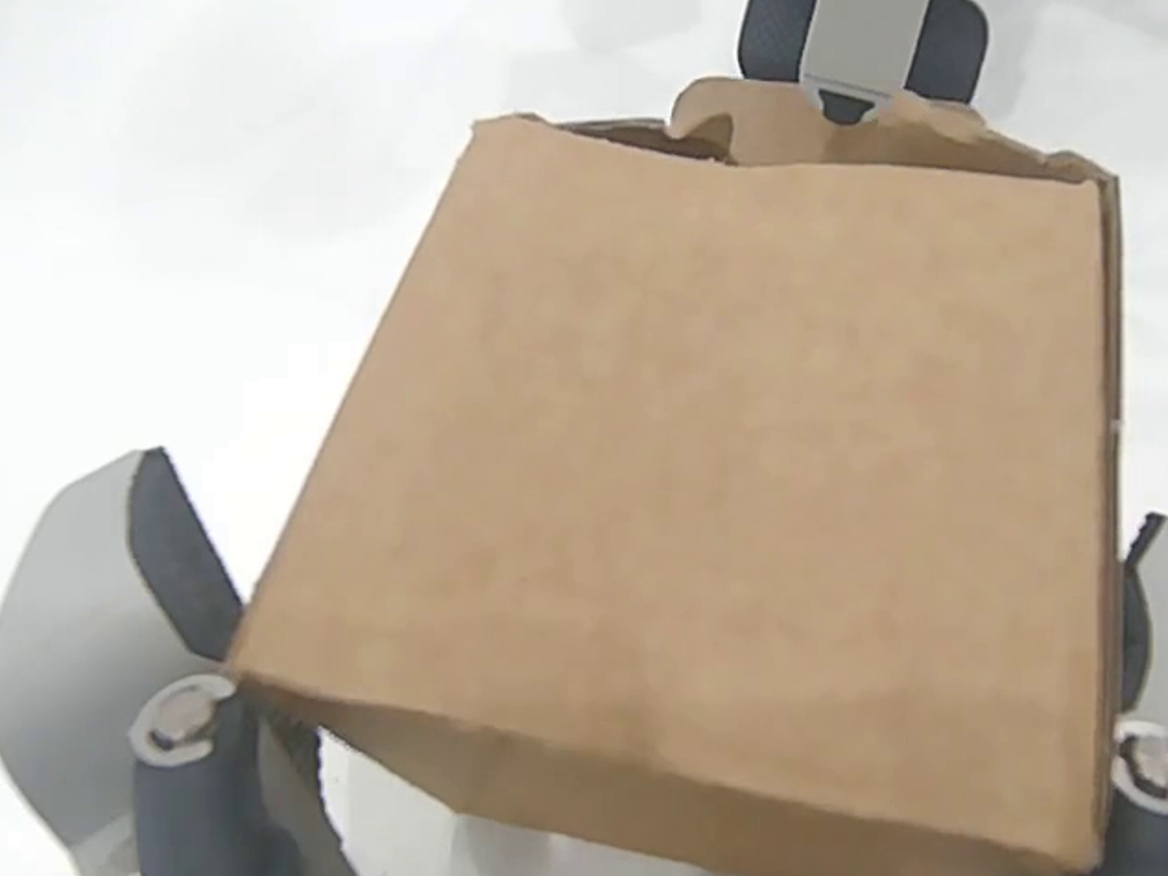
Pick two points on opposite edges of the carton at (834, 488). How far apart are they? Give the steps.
True size: about 8.0 cm
Edges: (353, 381), (1117, 551)
Size in pixels = sqrt((1117 - 353)^2 + (551 - 381)^2) = 783 px
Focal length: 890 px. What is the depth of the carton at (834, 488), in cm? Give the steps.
Depth = focal length * true size / size in pixels = 890 * 8.0 / 783 = 9.1 cm
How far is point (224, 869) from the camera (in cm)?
7.0
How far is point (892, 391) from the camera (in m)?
0.090
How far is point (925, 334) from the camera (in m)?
0.094
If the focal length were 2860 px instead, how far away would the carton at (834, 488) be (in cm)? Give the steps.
Depth = focal length * true size / size in pixels = 2860 * 8.0 / 783 = 29.2 cm
